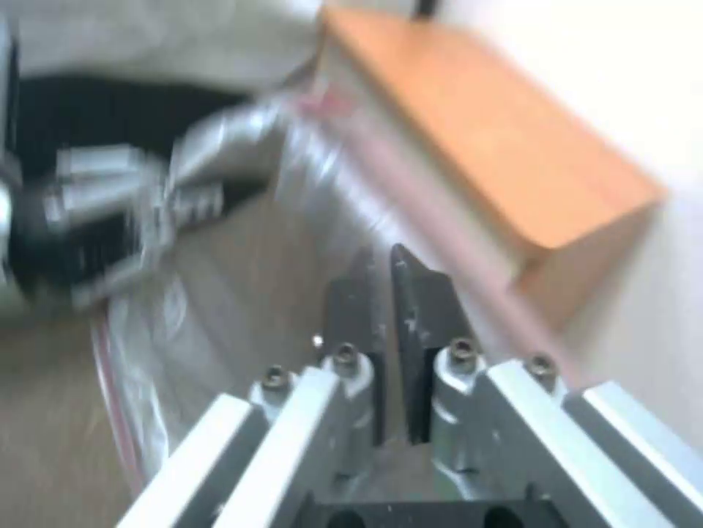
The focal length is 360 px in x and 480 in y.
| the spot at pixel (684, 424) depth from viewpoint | 0.463 m |
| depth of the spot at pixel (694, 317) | 0.438 m |
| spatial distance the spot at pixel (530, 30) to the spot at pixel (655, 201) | 0.263 m |
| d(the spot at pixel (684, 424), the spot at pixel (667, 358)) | 0.067 m |
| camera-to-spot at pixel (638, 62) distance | 0.446 m |
